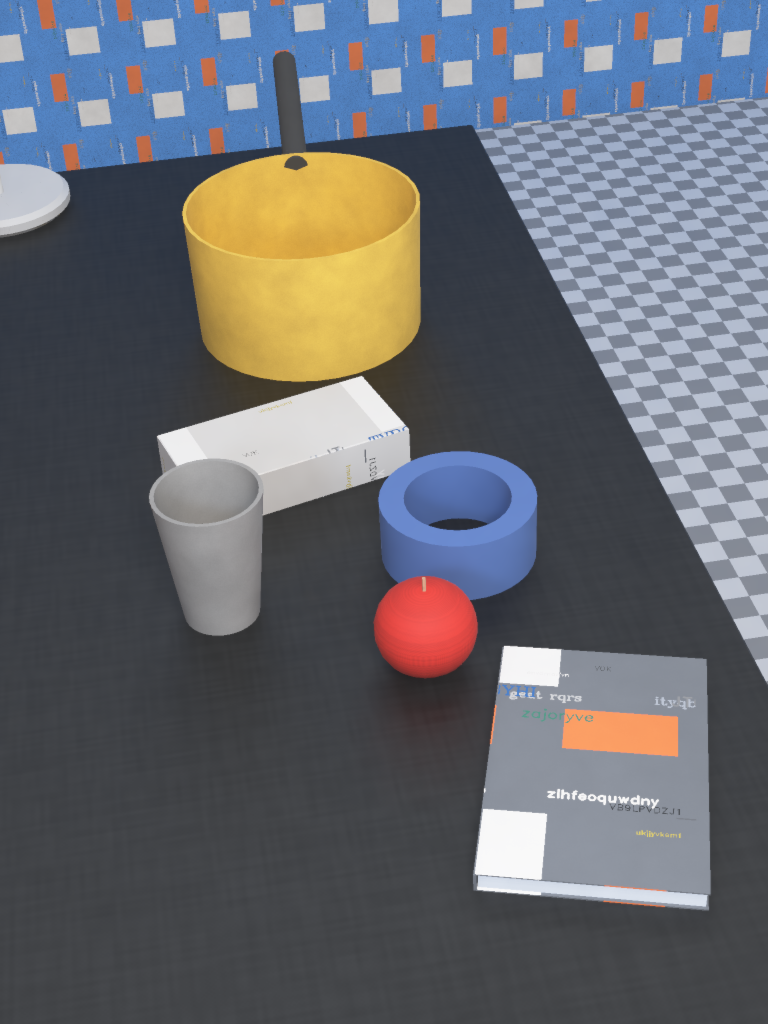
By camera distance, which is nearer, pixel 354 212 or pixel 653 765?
pixel 653 765

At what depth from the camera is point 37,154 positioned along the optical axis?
11.873ft

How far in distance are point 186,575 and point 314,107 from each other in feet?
9.047

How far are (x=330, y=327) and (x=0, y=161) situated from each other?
98.62 inches

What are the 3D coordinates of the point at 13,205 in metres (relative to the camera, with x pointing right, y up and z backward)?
(-0.366, 0.303, -1.605)

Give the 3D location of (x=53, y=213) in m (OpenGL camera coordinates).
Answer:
(-0.327, 0.295, -1.606)

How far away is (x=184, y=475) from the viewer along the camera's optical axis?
1.094m

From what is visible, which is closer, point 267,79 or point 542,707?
point 542,707

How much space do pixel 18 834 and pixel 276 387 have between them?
0.500 m

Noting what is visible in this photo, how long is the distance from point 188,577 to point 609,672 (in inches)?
11.11

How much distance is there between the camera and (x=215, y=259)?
1316 millimetres

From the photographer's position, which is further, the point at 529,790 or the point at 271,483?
the point at 271,483

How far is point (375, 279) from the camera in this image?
4.338 feet

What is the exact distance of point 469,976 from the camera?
87.8 centimetres

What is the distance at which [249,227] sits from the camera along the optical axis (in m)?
1.466

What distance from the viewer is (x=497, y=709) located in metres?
1.020

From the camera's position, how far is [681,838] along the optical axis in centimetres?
93.0
